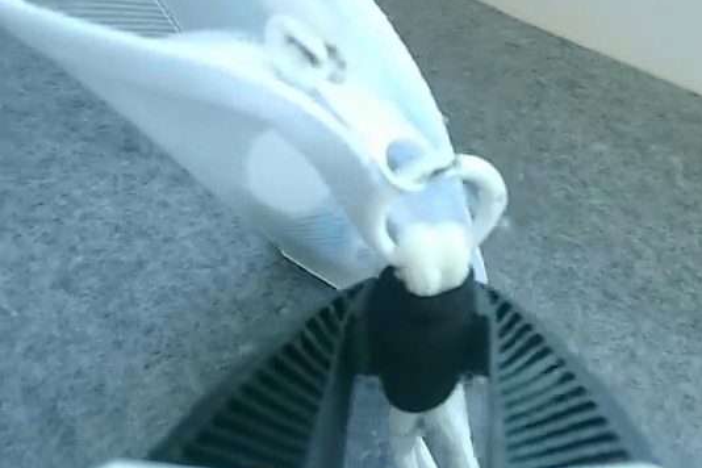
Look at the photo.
* **the white bead near 427,254 grasp width:** 1.5 centimeters.
* **the white bead near 427,254 distance from lens:** 11.1 centimeters.
